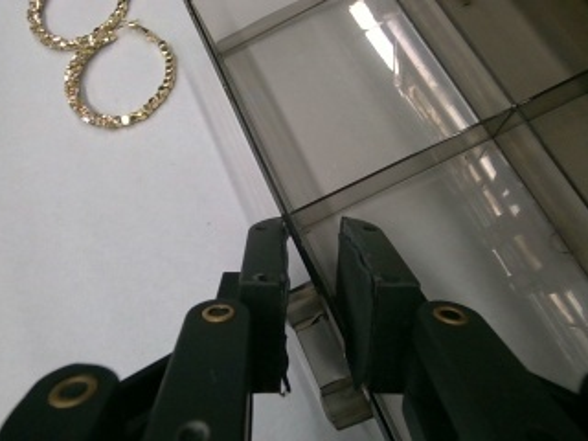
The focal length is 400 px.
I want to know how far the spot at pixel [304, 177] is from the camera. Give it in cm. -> 12.8 cm
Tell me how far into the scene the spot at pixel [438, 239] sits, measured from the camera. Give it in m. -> 0.120 m
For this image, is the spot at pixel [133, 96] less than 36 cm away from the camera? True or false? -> true
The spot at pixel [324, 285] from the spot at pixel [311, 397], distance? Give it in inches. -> 1.3 in
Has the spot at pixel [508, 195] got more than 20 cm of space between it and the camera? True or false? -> false
